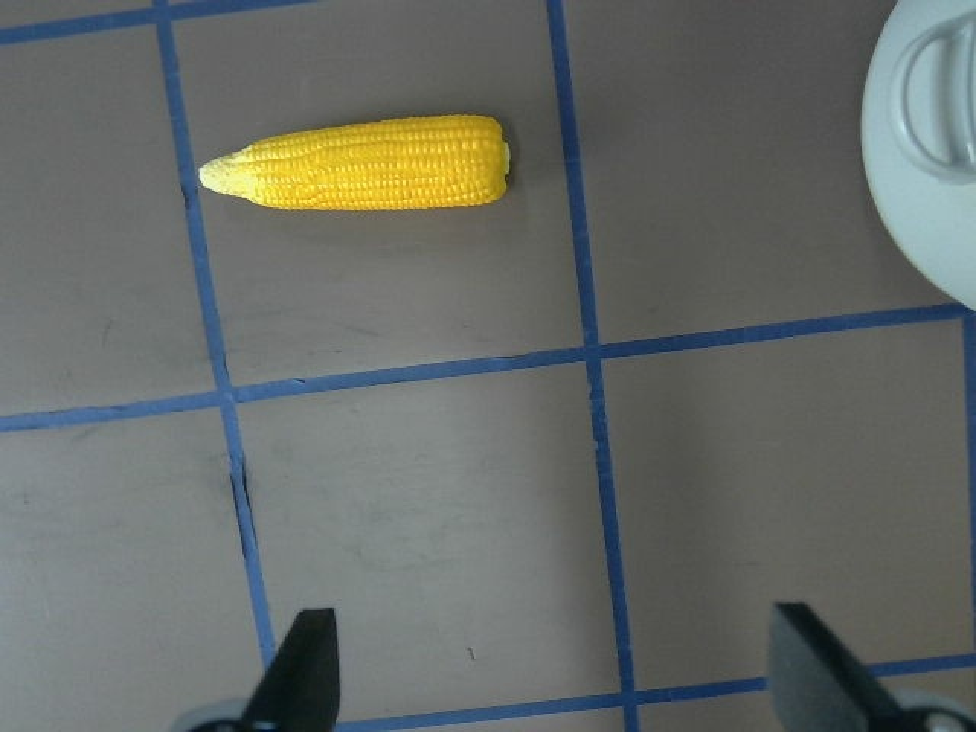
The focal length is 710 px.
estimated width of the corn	0.049 m
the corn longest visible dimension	0.185 m
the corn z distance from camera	0.398 m
